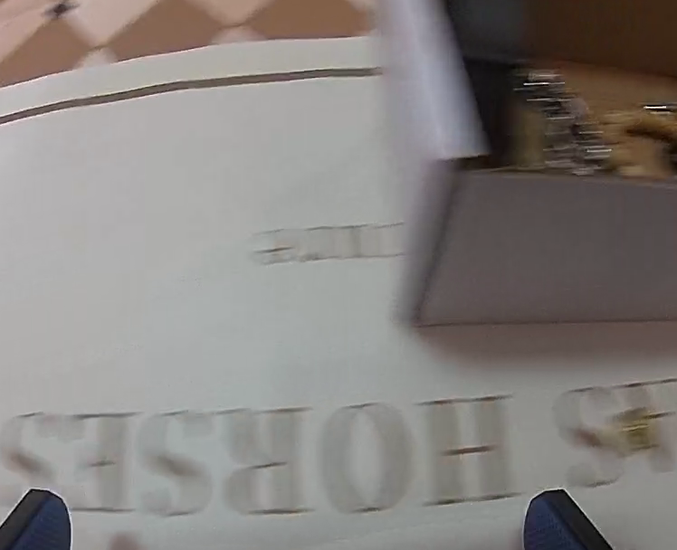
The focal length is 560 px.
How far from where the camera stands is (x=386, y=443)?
0.14m

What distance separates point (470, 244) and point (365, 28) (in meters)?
0.14

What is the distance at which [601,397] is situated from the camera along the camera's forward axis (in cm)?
14.6

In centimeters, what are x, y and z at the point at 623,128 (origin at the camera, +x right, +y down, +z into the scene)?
(10.8, -5.7, 18.7)

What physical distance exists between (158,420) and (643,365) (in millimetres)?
144

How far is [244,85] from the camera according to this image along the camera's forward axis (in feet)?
0.66

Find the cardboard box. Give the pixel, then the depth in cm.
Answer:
(634,252), 11.8 cm

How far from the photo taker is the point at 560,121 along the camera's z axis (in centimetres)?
18.8

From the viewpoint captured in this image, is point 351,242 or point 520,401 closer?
point 520,401

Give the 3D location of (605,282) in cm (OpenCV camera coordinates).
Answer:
(6.9, 0.1, 13.3)

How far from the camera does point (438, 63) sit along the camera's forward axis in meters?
0.10

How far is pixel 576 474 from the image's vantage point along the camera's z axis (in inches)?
5.36

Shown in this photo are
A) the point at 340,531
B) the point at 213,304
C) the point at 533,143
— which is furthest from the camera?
the point at 533,143

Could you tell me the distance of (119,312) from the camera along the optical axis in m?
0.16

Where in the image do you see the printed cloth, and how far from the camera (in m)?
[128, 352], 0.151 m

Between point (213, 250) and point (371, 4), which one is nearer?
point (213, 250)

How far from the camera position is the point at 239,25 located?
218mm

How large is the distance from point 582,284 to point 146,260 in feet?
0.41

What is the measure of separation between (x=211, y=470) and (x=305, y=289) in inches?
2.28
